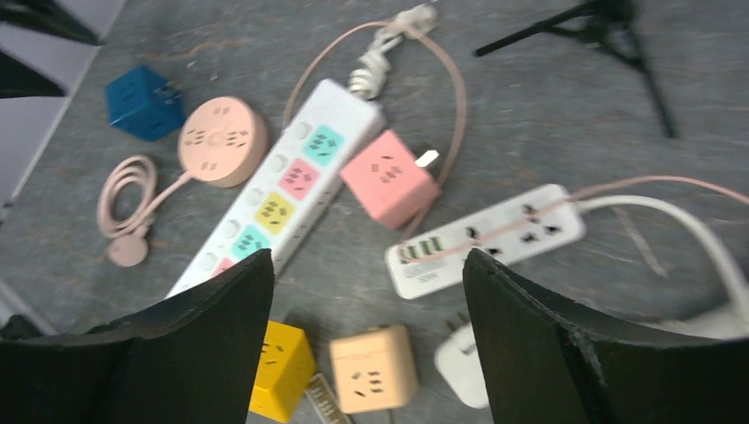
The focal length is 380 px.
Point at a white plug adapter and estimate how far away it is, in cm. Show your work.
Pixel: (547, 231)
Edge pixels: (391, 276), (574, 207)
Size in the image = √((574 - 391)² + (276 - 207)²) = 196 px
Real size ≈ 15.9 cm
Depth = focal length · real size / size in the image = 380 · 15.9 / 196 = 30.8 cm
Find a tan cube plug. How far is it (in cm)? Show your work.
Pixel: (370, 355)
Edge pixels: (335, 377), (413, 363)
Size in the image = √((413 - 335)² + (377 - 363)²) = 79 px
Real size ≈ 6.4 cm
Depth = focal length · real size / size in the image = 380 · 6.4 / 79 = 30.8 cm
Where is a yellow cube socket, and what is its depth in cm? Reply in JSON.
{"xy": [287, 367], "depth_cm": 31.3}
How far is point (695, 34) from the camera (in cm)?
32.9
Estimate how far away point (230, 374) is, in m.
0.103
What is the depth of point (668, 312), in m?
0.295
